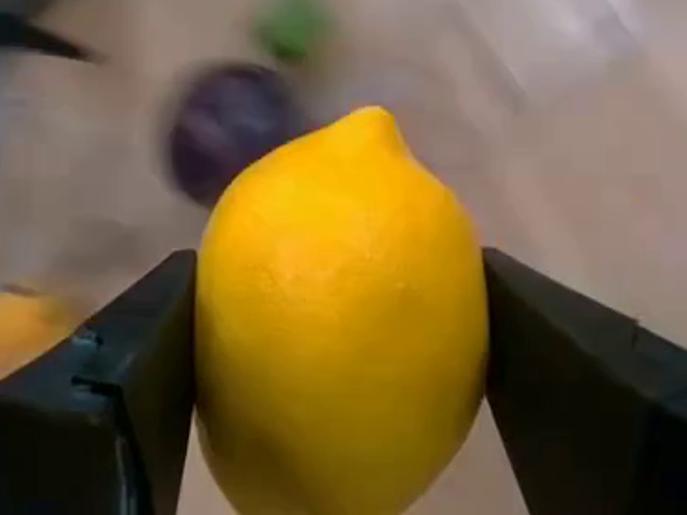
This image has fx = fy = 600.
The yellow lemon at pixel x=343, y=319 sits three centimetres from the gripper's fingertips.
